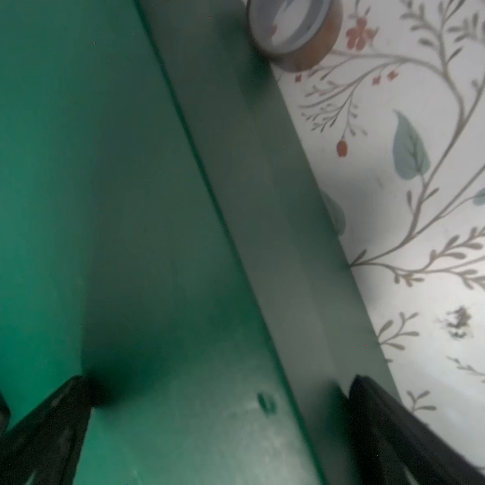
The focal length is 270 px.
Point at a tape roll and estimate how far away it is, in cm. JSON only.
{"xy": [294, 29], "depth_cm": 14.8}
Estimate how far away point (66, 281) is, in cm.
9.7
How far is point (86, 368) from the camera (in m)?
0.100
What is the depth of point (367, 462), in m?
0.077
